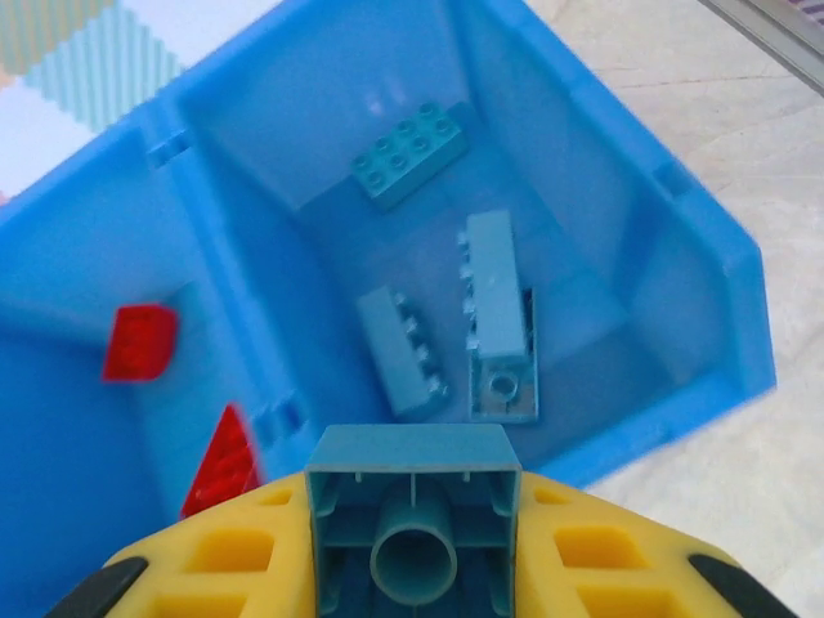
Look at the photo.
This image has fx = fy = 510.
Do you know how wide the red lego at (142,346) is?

About 37 mm.

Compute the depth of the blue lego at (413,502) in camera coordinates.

About 71 mm.

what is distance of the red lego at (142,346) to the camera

About 307 mm.

